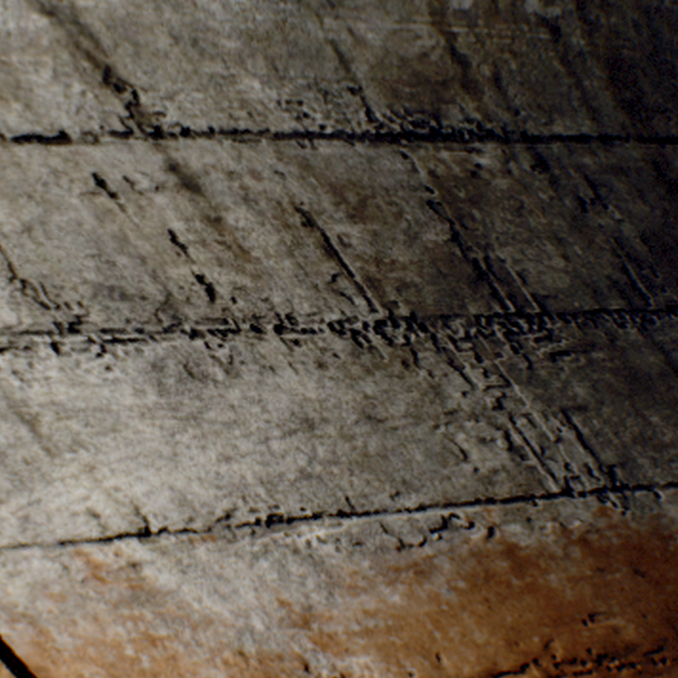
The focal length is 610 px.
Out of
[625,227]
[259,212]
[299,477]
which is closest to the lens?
[259,212]

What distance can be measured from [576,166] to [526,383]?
1.12 feet

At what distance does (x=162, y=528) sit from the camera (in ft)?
2.75

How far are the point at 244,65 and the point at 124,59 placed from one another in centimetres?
16

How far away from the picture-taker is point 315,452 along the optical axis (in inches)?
35.5

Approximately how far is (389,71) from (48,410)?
66 centimetres

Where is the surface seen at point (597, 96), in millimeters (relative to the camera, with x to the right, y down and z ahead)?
(379, -369, 967)

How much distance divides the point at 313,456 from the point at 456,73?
1.92 ft

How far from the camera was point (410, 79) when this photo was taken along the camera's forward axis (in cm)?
87

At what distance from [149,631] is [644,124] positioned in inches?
41.3

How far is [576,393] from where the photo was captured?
1.03 metres

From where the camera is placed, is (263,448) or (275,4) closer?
(275,4)

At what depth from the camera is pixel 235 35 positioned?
30.2 inches

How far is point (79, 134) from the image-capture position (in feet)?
2.43

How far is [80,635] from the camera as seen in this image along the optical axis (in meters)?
0.81

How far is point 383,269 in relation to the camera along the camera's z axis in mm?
912

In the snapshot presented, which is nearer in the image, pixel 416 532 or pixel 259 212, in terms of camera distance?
pixel 259 212

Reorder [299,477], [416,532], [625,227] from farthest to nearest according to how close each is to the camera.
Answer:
[625,227]
[416,532]
[299,477]

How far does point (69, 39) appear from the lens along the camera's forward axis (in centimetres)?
70

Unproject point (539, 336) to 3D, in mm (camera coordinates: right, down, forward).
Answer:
(299, -9, 1005)

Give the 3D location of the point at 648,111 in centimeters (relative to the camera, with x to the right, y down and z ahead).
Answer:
(47, -35, 100)

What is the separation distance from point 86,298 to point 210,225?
0.64ft
